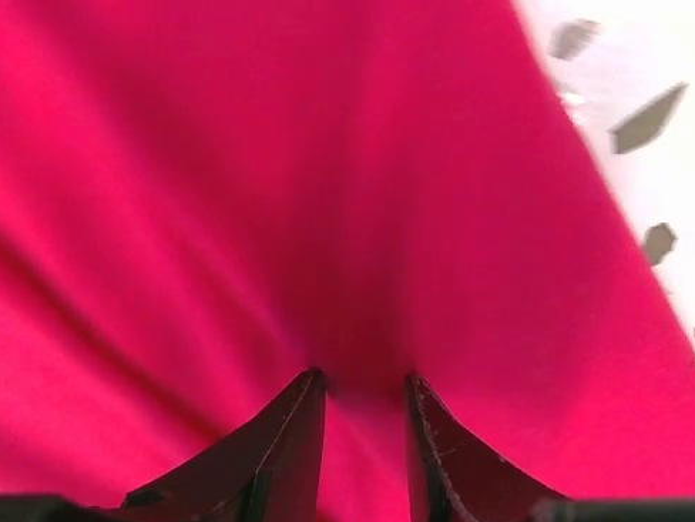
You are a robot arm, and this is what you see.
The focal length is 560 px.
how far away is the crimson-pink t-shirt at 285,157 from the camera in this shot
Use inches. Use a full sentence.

The crimson-pink t-shirt at 285,157 lies at roughly 5.0 inches from the camera.

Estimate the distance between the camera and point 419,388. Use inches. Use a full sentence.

By my estimate, point 419,388 is 4.9 inches from the camera.

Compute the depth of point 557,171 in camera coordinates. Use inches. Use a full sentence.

Relative to the camera, point 557,171 sits at a depth of 4.7 inches.

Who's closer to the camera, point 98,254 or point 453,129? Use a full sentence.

Weighing point 98,254 against point 453,129 for camera distance, the nearer is point 453,129.

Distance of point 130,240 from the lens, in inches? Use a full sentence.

The range from the camera to point 130,240 is 5.6 inches.

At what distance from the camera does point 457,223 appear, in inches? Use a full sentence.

Seen from the camera, point 457,223 lies at a depth of 5.1 inches.

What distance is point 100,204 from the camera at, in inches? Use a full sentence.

Relative to the camera, point 100,204 sits at a depth of 5.4 inches.

